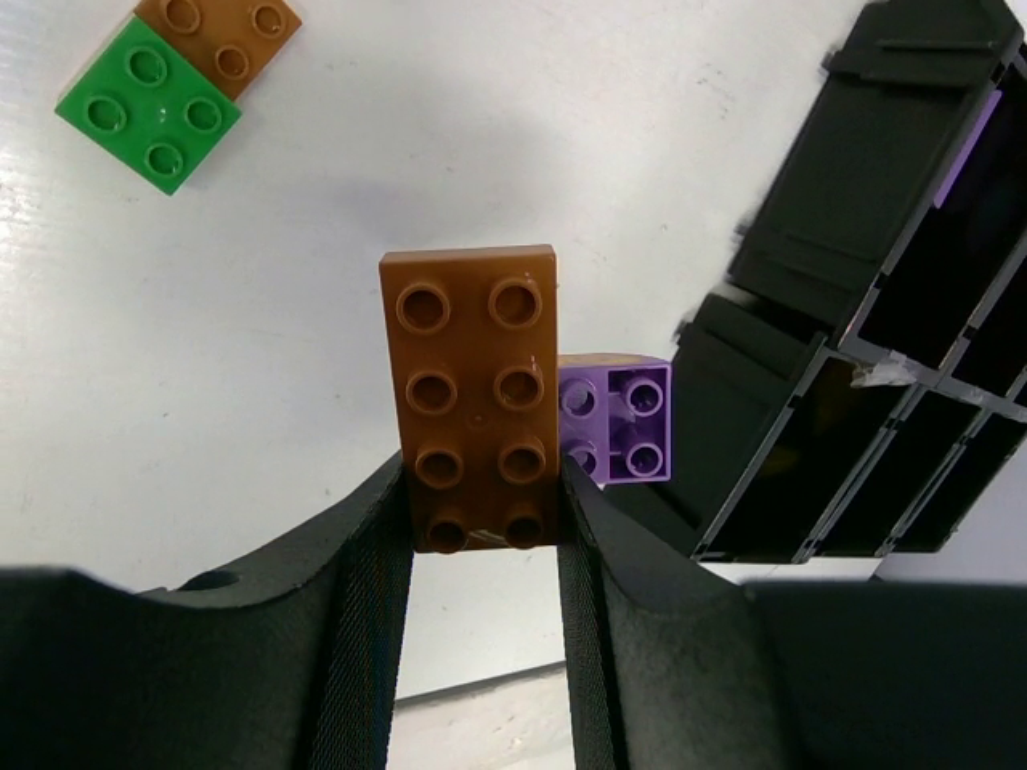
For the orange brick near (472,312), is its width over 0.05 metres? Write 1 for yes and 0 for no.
0
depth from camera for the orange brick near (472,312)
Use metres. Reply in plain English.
Seen from the camera, the orange brick near (472,312) lies at a depth of 0.120 metres.
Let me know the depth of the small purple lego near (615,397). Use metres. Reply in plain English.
In camera coordinates, the small purple lego near (615,397) has a depth of 0.157 metres.
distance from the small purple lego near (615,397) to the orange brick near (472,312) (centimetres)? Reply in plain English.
A straight line from the small purple lego near (615,397) to the orange brick near (472,312) would be 5.3 centimetres long.
